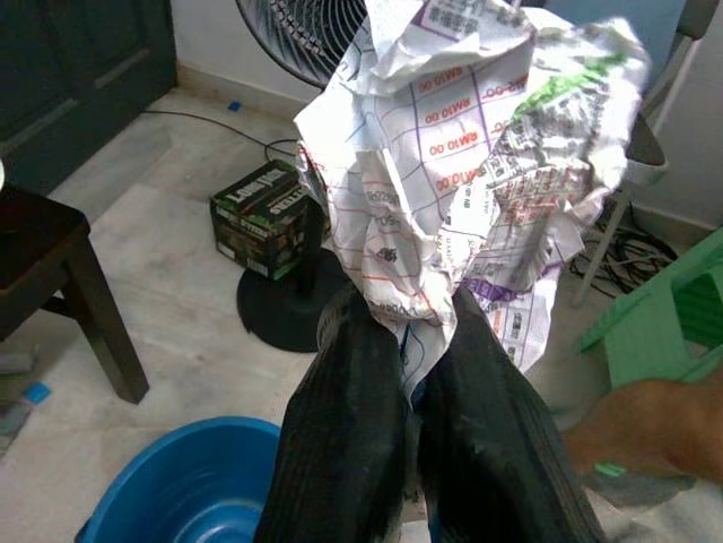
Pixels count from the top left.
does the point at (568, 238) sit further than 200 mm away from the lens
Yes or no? No.
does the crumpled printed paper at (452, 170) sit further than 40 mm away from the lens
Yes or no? Yes.
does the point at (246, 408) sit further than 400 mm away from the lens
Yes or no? Yes.
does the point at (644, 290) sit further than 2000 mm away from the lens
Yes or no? No.
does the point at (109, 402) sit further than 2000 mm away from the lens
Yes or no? No.
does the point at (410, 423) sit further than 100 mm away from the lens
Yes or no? No.
